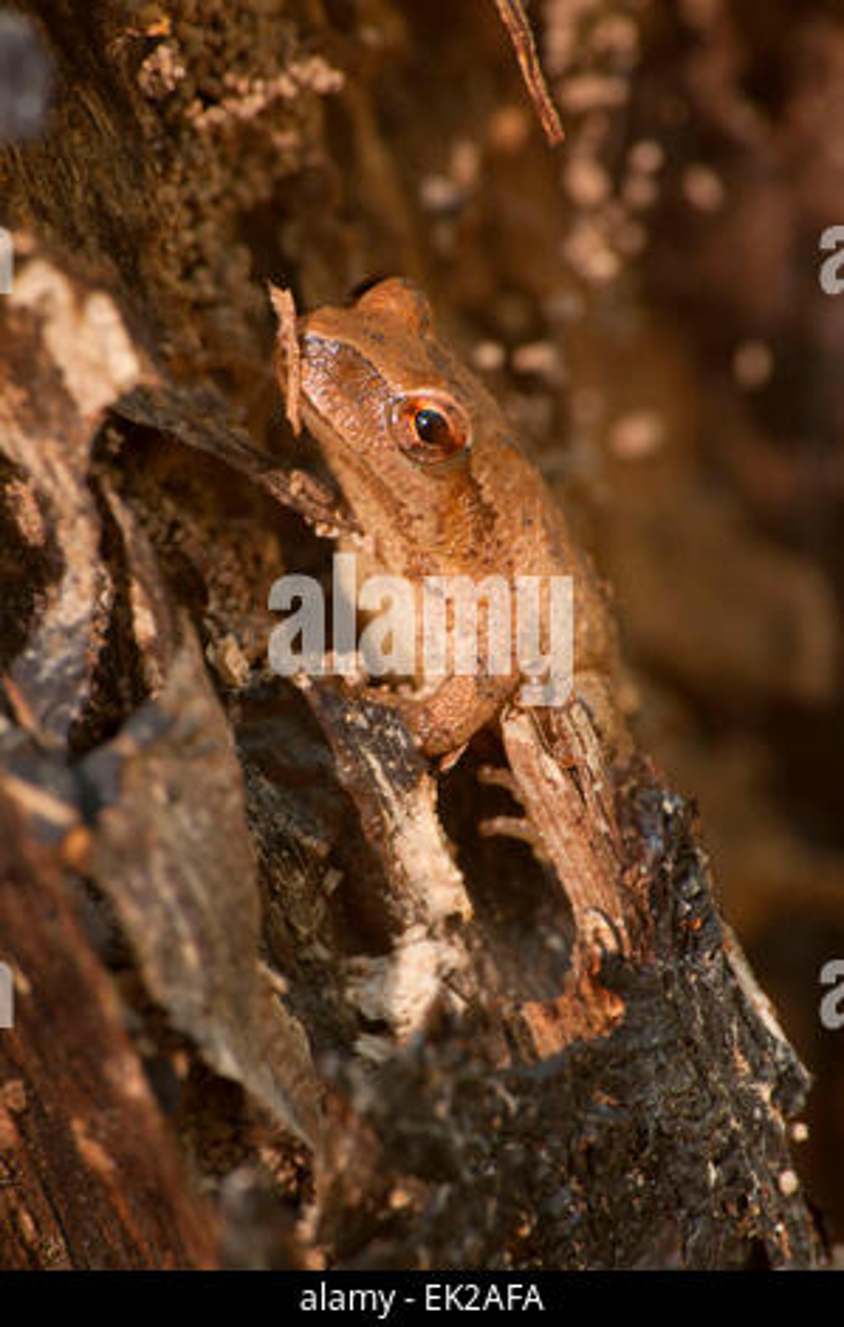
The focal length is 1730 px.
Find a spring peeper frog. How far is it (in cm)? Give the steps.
Position in the image: (441, 492)
Opposite edges: (345, 306), (611, 752)
Span in pixels = sqrt((611 - 345)^2 + (752 - 306)^2) = 519 px
Actual span ≈ 2.5 cm
Distance = focal length * actual span / span in pixels = 1730 * 2.5 / 519 = 8.3 cm
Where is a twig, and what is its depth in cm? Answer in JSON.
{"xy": [289, 354], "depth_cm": 8.1}
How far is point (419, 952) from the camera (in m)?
0.08
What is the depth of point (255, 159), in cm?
9.2
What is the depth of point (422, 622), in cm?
8.9
